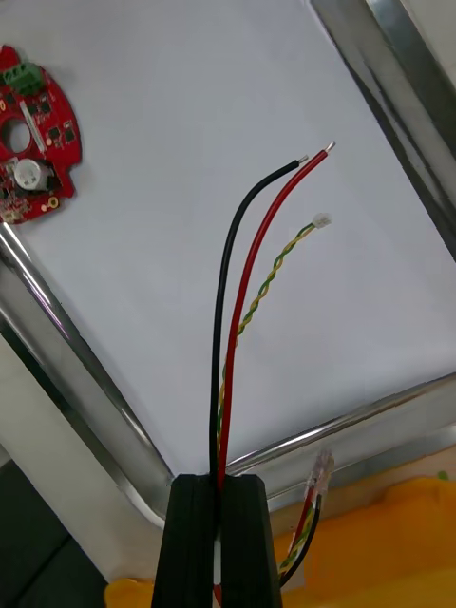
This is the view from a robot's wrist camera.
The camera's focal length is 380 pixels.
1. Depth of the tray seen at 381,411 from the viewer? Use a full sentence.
The distance between the lens and the tray seen at 381,411 is 21.1 cm.
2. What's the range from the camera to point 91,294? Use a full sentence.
Looking through the camera, point 91,294 is about 23.8 cm away.
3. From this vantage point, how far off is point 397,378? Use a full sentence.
Relative to the camera, point 397,378 sits at a depth of 20.8 cm.
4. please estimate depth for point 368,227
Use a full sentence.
Point 368,227 has a depth from the camera of 19.0 cm.
